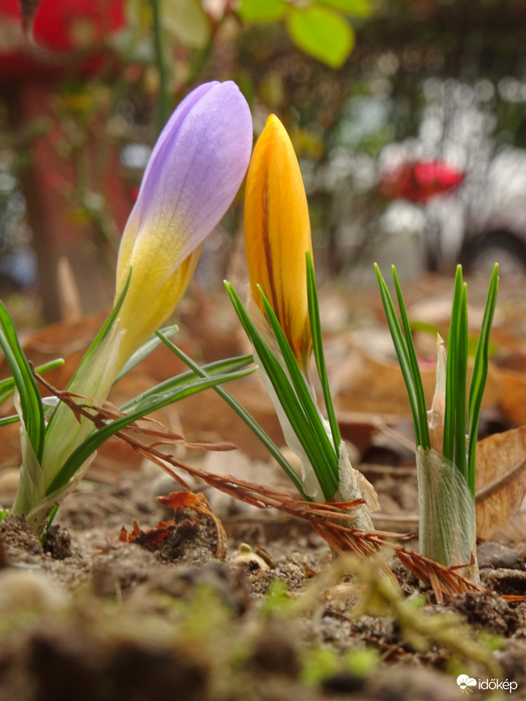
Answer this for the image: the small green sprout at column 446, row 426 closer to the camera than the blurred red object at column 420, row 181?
Yes
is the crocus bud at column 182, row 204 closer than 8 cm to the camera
No
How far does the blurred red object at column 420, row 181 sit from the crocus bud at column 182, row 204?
708 mm
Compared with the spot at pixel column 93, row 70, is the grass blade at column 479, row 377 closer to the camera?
Yes
